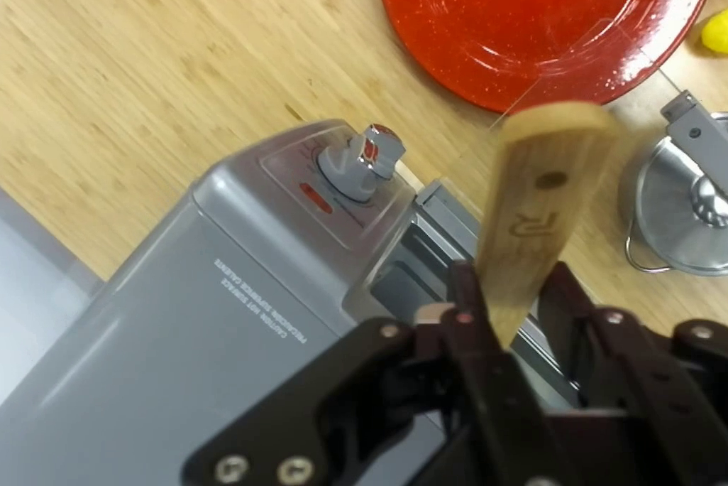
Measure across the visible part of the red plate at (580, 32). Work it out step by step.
Real span: about 21.3 cm
Edges: (404, 43), (679, 43)
Span in pixels = 679 - 404 = 275 px
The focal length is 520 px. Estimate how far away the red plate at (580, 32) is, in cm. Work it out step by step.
Distance = focal length * real span / span in pixels = 520 * 21.3 / 275 = 40.3 cm
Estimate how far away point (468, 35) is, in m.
0.43
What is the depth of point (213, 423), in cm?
22.7
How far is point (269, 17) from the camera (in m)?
0.44
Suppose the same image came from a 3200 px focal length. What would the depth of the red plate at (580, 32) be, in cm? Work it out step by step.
Distance = focal length * real span / span in pixels = 3200 * 21.3 / 275 = 247.9 cm
